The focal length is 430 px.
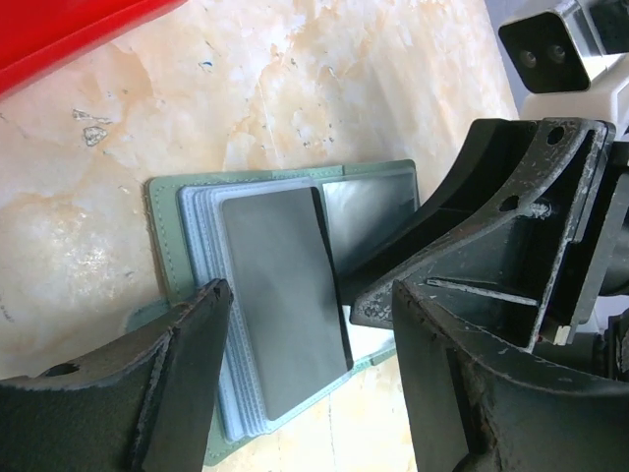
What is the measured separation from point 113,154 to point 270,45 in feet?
0.322

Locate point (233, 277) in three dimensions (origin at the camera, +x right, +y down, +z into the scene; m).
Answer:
(-0.031, 0.016, 0.160)

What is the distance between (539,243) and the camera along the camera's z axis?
7.08 inches

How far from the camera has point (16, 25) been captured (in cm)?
9.0

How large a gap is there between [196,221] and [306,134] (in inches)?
3.24

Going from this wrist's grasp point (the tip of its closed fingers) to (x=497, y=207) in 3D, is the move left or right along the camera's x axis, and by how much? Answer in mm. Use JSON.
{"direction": "right", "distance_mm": 77}

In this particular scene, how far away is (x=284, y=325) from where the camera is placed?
17.5 cm

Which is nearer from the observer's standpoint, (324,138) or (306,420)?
(306,420)

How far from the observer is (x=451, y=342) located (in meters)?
0.091

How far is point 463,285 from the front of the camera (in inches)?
7.03

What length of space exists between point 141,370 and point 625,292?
0.231 m

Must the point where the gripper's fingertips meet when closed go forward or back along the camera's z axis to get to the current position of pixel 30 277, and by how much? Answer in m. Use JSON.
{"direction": "back", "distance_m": 0.032}

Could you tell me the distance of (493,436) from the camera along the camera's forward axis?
6.8 centimetres

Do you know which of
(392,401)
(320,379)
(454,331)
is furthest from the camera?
(392,401)

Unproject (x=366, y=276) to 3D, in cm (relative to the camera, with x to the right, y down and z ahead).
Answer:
(2.4, 1.9, 20.3)

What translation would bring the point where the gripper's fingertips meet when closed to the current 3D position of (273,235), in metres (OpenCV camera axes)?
(-0.015, -0.020, 0.027)

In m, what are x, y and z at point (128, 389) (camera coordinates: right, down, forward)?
(-0.031, 0.025, 0.069)

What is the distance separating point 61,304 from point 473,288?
0.497 ft

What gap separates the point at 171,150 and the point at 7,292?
0.228 feet

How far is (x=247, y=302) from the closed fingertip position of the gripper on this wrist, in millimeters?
28

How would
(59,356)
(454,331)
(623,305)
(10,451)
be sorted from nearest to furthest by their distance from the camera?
(10,451), (454,331), (59,356), (623,305)

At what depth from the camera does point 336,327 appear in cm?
19.8

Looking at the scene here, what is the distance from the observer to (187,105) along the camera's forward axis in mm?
162

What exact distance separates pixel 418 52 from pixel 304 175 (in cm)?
17.6

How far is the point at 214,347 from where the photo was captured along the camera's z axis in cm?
12.8

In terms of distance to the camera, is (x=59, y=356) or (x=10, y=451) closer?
(x=10, y=451)

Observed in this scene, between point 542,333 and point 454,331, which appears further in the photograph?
point 542,333
